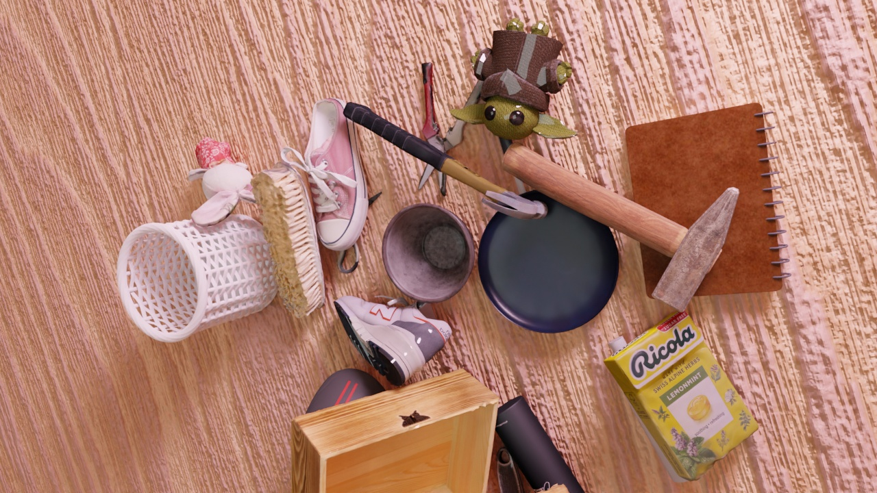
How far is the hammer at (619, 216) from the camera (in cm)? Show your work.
Edge pixels: (502, 161), (735, 207)
Actual size parallel to the image plane ≈ 30.5 cm
Size in pixels = √((735 − 502)² + (207 − 161)²) = 237 px
Focal length ≈ 630 px
Depth = focal length × actual size / size in pixels = 630 × 30.5 / 237 = 81.1 cm
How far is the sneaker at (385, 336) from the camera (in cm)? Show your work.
Edge pixels: (343, 296), (417, 370)
Actual size parallel to the image plane ≈ 16.1 cm
Size in pixels = √((417 − 343)² + (370 − 296)²) = 105 px
Depth = focal length × actual size / size in pixels = 630 × 16.1 / 105 = 96.6 cm
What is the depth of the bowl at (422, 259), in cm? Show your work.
Edge pixels: (428, 203), (428, 303)
Actual size parallel to the image plane ≈ 14.7 cm
Size in pixels = 303 − 203 = 100 px
Depth = focal length × actual size / size in pixels = 630 × 14.7 / 100 = 92.6 cm
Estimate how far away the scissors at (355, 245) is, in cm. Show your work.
Edge pixels: (370, 196), (344, 273)
Actual size parallel to the image plane ≈ 13.2 cm
Size in pixels = √((370 − 344)² + (273 − 196)²) = 81 px
Depth = focal length × actual size / size in pixels = 630 × 13.2 / 81 = 102.7 cm
